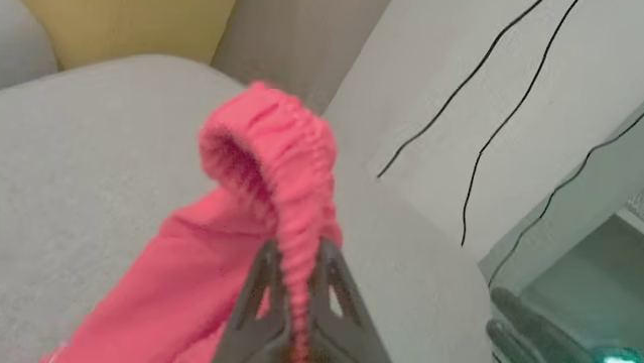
From this vantage point, how far off is pixel 68,132 in mm? The depth is 416 mm.
is pixel 269,56 nearer to camera compared to pixel 474,330 No
Camera distance of pixel 543,356 in mm? Around 249 mm.
In this image, which is closer: pixel 17,1 or pixel 316,6? Closer: pixel 17,1
